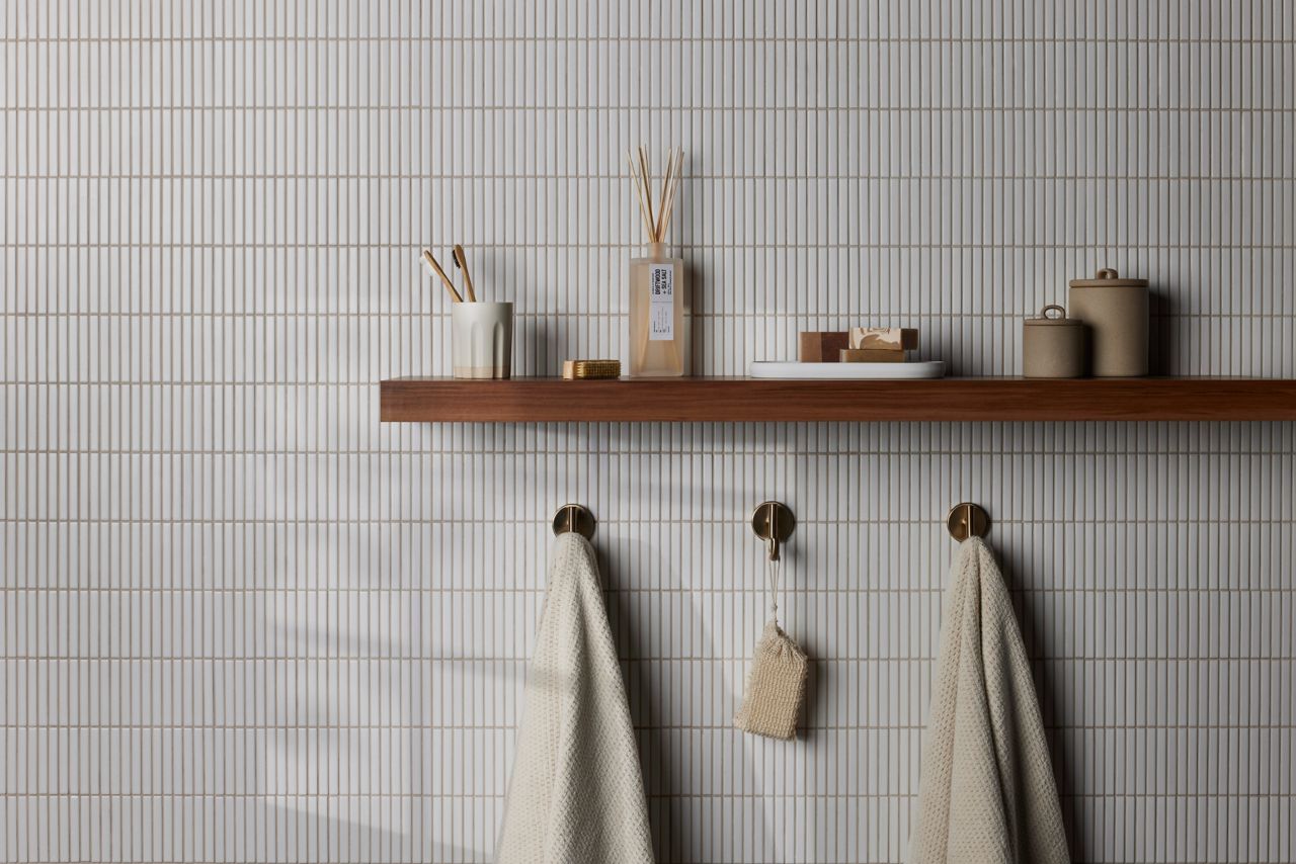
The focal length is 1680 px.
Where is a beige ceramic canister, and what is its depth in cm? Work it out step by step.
Pixel: (1114, 323)
Endpoints: (1101, 269), (1126, 377)
Size in the image = sqrt((1126 - 1101)^2 + (377 - 269)^2) = 111 px
Physical size: about 14.2 cm
Distance from the camera = focal length * physical size / size in the image = 1680 * 14.2 / 111 = 214.9 cm
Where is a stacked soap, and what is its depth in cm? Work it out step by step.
Pixel: (859, 345)
Endpoints: (801, 347), (916, 342)
Size in the image = sqrt((916 - 801)^2 + (347 - 342)^2) = 115 px
Physical size: about 14.6 cm
Distance from the camera = focal length * physical size / size in the image = 1680 * 14.6 / 115 = 213.3 cm
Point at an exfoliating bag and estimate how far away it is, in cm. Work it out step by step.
Pixel: (774, 682)
Endpoints: (770, 738), (773, 567)
Size in the image = sqrt((773 - 770)^2 + (738 - 567)^2) = 171 px
Physical size: about 22.6 cm
Distance from the camera = focal length * physical size / size in the image = 1680 * 22.6 / 171 = 222.0 cm
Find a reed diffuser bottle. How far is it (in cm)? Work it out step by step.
Pixel: (657, 280)
Endpoints: (642, 148), (660, 375)
Size in the image = sqrt((660 - 642)^2 + (375 - 148)^2) = 228 px
Physical size: about 29.4 cm
Distance from the camera = focal length * physical size / size in the image = 1680 * 29.4 / 228 = 216.6 cm
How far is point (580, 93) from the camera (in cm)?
222.5
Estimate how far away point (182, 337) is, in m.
2.237
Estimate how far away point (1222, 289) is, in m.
2.239
